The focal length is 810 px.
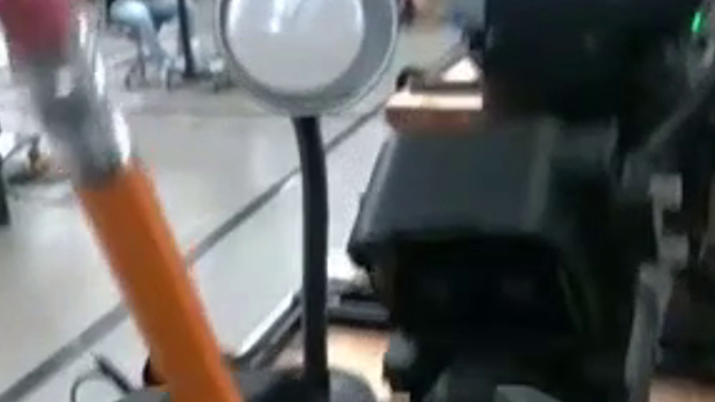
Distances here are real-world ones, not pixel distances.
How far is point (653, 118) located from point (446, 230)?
6.4 cm

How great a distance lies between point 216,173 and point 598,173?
4120 mm

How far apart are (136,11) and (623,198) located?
19.757 ft

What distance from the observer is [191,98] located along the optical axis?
5.712m

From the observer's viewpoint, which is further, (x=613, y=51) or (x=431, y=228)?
(x=613, y=51)

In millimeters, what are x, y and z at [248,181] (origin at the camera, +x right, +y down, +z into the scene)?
(-560, -98, 4117)

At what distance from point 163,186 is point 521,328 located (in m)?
4.024

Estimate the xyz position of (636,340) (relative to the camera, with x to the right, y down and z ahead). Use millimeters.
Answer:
(66, 34, 197)

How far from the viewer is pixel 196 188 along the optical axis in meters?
4.024

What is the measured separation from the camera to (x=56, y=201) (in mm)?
4018

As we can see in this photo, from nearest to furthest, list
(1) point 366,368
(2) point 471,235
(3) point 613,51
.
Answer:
(2) point 471,235
(3) point 613,51
(1) point 366,368

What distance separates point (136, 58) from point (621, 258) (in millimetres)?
6095

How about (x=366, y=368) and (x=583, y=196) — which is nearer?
(x=583, y=196)

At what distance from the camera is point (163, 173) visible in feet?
13.986

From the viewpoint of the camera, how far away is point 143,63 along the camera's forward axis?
595.9cm

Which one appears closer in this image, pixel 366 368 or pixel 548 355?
pixel 548 355

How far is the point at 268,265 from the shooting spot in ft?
10.369

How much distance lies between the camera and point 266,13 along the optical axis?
0.586m

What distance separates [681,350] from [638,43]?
0.591 metres

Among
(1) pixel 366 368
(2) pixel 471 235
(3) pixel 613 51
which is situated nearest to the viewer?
(2) pixel 471 235

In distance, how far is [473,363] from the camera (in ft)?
0.653

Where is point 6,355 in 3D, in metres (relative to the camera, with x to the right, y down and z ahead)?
(-1.171, 0.511, 2.559)

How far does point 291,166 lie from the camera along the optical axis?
4308 millimetres
